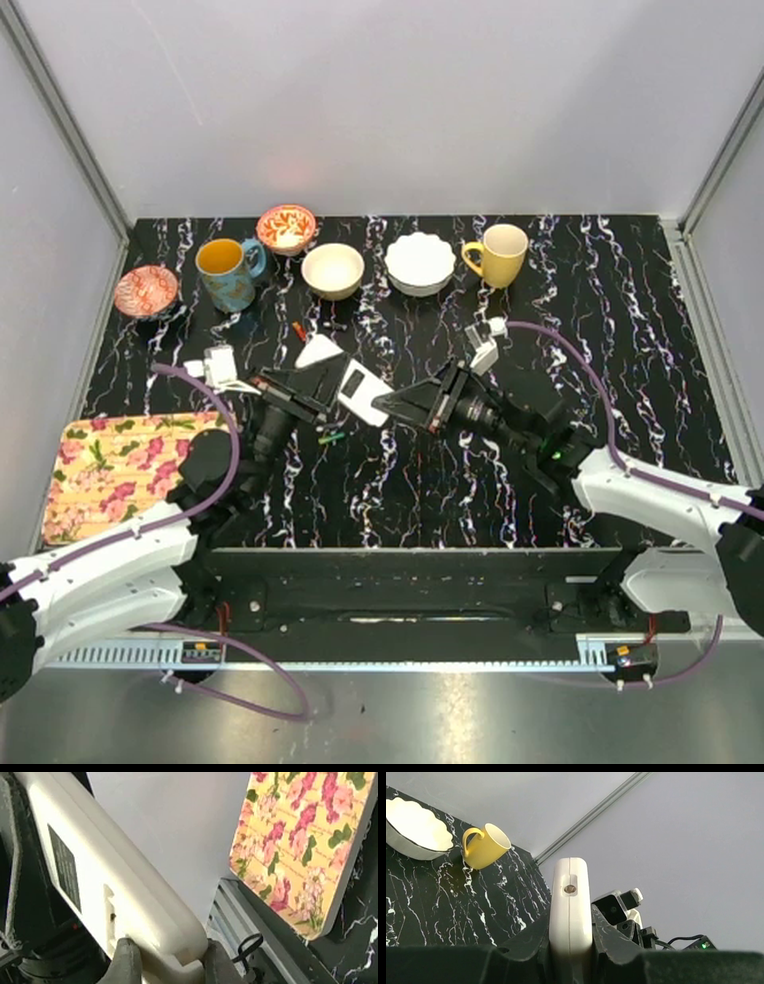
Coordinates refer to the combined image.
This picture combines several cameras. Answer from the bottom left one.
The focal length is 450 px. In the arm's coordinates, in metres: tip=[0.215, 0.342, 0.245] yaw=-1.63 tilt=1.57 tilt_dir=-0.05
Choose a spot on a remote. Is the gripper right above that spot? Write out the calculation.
Remote: pixel (70, 849)
Spot straight below the gripper: (178, 952)
Error right in the picture ~ 0.014 m (measured in the arm's xy plane; from this camera angle, the point appears left of the landing spot)
Error up in the picture ~ 0.023 m
Picture right, in the arm's axes = (cos(yaw), sin(yaw)) = (cos(-1.63), sin(-1.63)) = (-0.059, -0.998)
Picture up, in the arm's axes = (-sin(yaw), cos(yaw)) = (0.998, -0.059)
Move = error right * picture right + error up * picture up = 0.014 * (-0.059, -0.998) + 0.023 * (0.998, -0.059) = (0.022, -0.015) m
Target = tip + move = (0.215, 0.342) + (0.022, -0.015) = (0.237, 0.327) m
Length of the move = sqrt(0.022**2 + (-0.015)**2) = 0.027 m
Lined up (within 0.02 m)? 0.027 >= 0.02, so no
